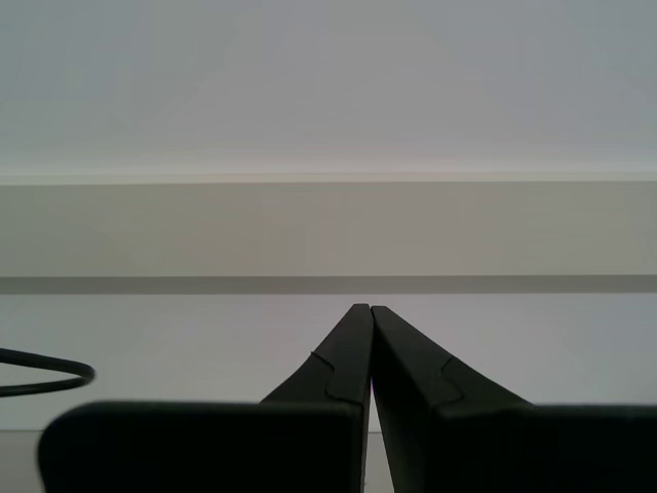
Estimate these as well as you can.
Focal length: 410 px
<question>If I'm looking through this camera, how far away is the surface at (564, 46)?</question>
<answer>About 30.4 cm from the camera.</answer>
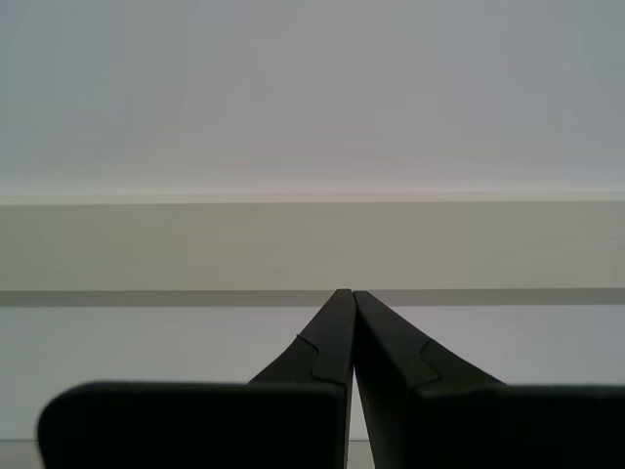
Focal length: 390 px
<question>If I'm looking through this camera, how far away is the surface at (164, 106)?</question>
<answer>About 32.4 cm from the camera.</answer>
